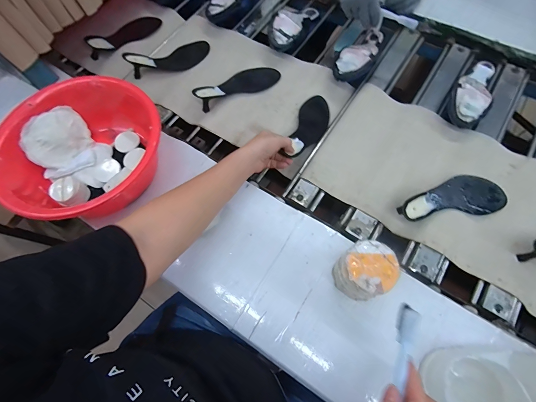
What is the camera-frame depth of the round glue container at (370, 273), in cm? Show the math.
Edges: (332, 270), (400, 270)
Physical size across the view ≈ 10.7 cm
Size in pixels = 400 - 332 = 68 px
Focal length ≈ 280 px
Distance from the camera = focal length * physical size / size in pixels = 280 * 10.7 / 68 = 44.1 cm
